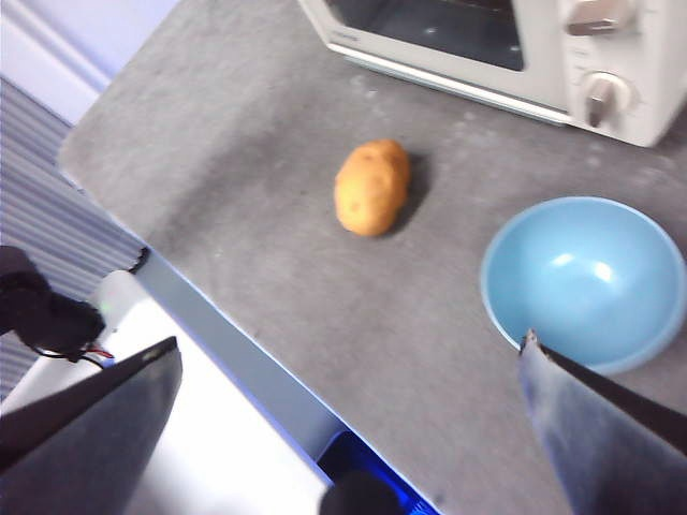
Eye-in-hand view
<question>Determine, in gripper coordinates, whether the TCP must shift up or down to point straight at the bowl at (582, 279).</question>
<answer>down</answer>
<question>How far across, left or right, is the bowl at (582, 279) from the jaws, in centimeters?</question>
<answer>right 17.5 cm</answer>
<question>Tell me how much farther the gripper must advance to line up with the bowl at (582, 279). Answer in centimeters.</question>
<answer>22.2 cm</answer>
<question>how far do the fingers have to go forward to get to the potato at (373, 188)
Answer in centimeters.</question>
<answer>30.0 cm</answer>
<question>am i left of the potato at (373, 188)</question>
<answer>yep</answer>
